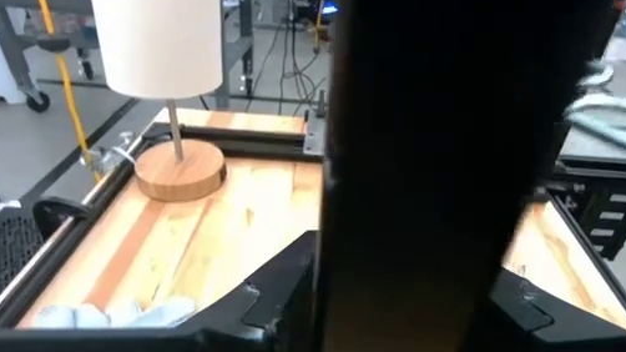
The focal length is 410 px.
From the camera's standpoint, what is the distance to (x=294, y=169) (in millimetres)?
762

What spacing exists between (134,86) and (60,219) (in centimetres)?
22.5

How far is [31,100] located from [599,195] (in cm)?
345.3

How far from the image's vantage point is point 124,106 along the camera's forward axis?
307.8 cm

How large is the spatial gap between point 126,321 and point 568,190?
78.4 centimetres

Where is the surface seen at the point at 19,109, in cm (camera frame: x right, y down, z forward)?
(-207.9, -47.3, 297.9)

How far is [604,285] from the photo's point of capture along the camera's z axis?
52.2 centimetres

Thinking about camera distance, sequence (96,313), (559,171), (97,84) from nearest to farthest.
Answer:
(96,313)
(559,171)
(97,84)

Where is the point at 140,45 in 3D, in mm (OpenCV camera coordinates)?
(-220, -166, 530)

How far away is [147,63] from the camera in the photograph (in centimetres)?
54.0

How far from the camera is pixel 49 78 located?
3292 millimetres

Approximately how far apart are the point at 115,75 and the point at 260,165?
0.291m

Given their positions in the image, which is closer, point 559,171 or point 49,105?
point 559,171

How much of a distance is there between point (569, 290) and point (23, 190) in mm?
2450

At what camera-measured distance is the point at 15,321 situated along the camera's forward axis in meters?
0.463

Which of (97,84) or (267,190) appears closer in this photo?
(267,190)

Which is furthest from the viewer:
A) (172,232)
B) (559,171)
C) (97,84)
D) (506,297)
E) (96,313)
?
(97,84)

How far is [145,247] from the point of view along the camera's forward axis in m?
0.579

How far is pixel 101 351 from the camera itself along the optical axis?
34 mm

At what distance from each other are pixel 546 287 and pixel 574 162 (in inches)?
14.66

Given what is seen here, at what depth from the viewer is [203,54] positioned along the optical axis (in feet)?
1.857

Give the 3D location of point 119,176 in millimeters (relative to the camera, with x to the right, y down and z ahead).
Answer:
(-322, 1, 692)

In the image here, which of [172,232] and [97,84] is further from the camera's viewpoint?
[97,84]
